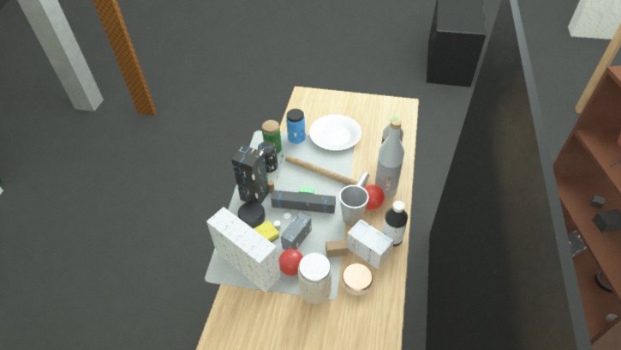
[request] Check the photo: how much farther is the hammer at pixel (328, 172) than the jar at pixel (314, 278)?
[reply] 0.38 m
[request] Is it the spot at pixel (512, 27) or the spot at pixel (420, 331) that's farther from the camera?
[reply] the spot at pixel (420, 331)
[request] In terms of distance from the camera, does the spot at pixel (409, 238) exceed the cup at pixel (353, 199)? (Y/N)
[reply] Y
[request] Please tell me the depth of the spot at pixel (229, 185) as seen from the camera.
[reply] 2.71 m
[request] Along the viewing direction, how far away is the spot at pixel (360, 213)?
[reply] 1.33 m
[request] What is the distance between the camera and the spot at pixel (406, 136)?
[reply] 1.65 m
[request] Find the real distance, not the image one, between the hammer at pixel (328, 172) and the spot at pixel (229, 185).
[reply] 1.33 m
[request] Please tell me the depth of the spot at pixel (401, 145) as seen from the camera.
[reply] 1.31 m
